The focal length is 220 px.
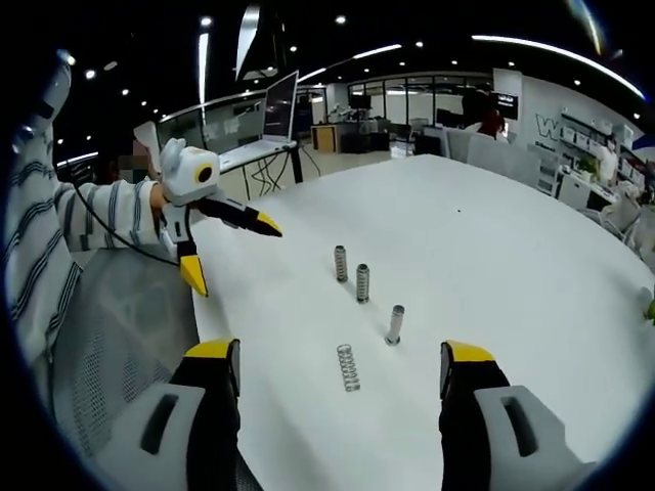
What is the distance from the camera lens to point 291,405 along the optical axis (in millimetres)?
173

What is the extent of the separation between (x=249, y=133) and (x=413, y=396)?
6281 mm

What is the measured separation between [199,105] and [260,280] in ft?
21.467

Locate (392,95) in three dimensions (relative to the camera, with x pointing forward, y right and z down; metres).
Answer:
(4.793, 1.569, -4.302)

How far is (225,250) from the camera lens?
0.420 meters

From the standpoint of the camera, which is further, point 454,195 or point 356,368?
point 454,195

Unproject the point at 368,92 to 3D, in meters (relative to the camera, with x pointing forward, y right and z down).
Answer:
(5.040, 0.949, -4.560)

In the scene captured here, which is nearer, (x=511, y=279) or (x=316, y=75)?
(x=511, y=279)

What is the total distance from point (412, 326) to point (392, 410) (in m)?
0.107

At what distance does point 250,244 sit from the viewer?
42.7 cm

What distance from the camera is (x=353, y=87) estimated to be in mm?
5101

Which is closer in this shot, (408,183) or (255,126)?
(408,183)

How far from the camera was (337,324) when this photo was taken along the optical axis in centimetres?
25.6

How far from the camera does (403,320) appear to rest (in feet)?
0.819

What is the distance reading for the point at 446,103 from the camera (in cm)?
406.2

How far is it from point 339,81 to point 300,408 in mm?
7095

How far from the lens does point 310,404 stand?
174 mm

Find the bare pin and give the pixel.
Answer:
(394, 323)
